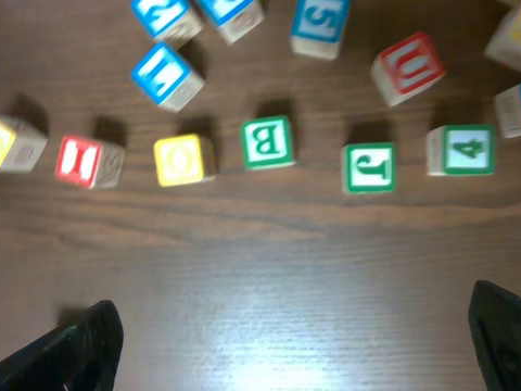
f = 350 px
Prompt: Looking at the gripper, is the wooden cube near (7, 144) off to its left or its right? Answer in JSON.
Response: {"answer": "left"}

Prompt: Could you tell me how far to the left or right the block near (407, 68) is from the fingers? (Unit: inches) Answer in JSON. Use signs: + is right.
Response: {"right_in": 2.9}

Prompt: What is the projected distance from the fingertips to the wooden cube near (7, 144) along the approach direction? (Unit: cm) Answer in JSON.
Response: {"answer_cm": 16.2}

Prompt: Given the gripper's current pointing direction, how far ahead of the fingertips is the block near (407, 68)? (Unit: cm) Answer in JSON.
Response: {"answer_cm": 15.2}

